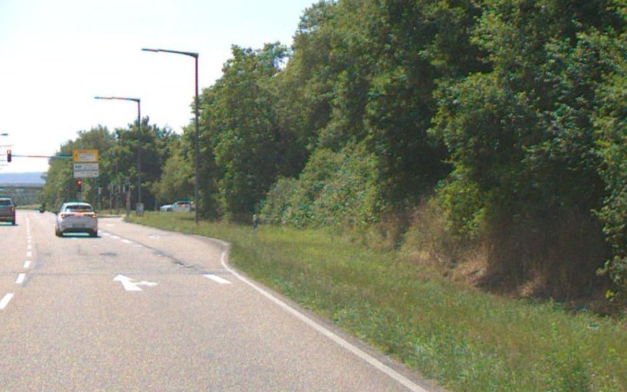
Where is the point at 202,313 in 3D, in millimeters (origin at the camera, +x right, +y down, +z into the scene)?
(-1517, 1525, 17304)

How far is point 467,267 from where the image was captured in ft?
91.5

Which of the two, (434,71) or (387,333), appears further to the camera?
(434,71)

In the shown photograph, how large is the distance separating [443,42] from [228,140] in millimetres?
52504

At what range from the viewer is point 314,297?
1894 centimetres

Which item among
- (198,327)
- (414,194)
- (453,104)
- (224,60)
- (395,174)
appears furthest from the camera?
(224,60)

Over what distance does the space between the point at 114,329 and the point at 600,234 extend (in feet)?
30.8

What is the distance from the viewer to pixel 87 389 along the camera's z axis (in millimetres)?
10202

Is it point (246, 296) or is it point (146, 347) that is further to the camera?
point (246, 296)

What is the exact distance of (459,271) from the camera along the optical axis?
2674 cm

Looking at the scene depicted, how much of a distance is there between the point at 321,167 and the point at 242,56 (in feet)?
63.5

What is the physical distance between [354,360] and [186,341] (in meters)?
2.27

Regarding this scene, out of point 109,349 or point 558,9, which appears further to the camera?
point 558,9

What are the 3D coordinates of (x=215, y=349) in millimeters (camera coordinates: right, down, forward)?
(-1007, 1498, 13020)

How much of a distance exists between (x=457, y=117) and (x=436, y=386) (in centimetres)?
1125

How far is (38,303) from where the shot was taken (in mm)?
18508

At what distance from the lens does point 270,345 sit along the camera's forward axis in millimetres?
13482

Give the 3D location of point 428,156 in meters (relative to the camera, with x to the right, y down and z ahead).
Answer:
(3.67, -1.20, 41.67)

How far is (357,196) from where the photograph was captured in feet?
165

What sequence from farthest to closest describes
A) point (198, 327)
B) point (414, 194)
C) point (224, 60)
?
1. point (224, 60)
2. point (414, 194)
3. point (198, 327)

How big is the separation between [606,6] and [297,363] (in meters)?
9.50

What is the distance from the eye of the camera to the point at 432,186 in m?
37.9

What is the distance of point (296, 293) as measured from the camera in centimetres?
2018
